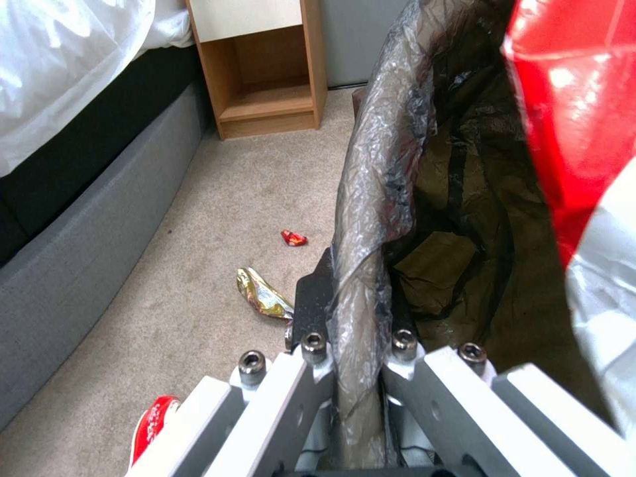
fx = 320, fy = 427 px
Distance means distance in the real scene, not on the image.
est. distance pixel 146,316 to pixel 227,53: 78.8 centimeters
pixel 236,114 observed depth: 108.4 centimeters
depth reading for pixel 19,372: 51.1 centimeters
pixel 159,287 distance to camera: 65.8 centimeters
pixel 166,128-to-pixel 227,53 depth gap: 30.9 centimeters
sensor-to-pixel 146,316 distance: 61.2 centimeters
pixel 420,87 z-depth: 12.3 centimeters
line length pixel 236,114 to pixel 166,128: 31.0 centimeters
